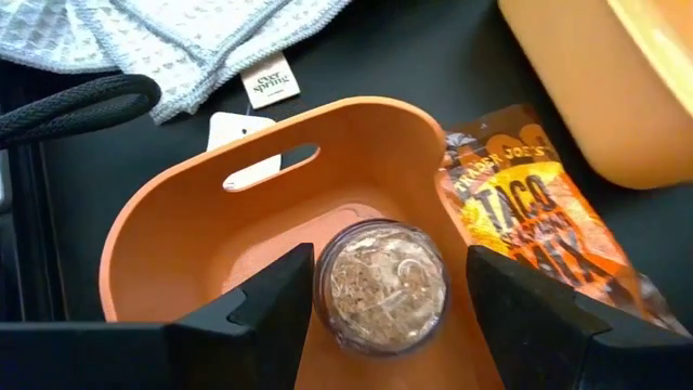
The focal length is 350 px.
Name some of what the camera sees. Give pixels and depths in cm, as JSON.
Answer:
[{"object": "orange bin", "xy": [217, 233], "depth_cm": 13.9}, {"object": "jar", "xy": [381, 287], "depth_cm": 10.3}]

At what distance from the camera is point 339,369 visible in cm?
14.1

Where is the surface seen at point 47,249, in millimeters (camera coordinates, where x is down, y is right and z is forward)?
(21, -126, 145)

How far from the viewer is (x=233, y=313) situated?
63 mm

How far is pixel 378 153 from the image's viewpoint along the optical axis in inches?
5.22

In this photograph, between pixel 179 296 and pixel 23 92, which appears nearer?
pixel 179 296

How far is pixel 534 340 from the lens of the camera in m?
0.07

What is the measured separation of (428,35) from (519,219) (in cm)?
11.2

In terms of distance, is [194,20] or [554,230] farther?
[194,20]

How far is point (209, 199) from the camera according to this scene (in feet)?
0.39

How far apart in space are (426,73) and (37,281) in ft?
0.65

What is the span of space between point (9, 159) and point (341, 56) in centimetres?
15.6

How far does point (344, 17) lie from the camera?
19.4cm

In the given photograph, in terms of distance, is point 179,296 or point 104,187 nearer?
point 179,296

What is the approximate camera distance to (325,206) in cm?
15.6

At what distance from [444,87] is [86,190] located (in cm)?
18.0

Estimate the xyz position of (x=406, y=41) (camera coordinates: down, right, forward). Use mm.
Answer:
(-86, 31, 191)

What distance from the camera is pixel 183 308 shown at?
130mm
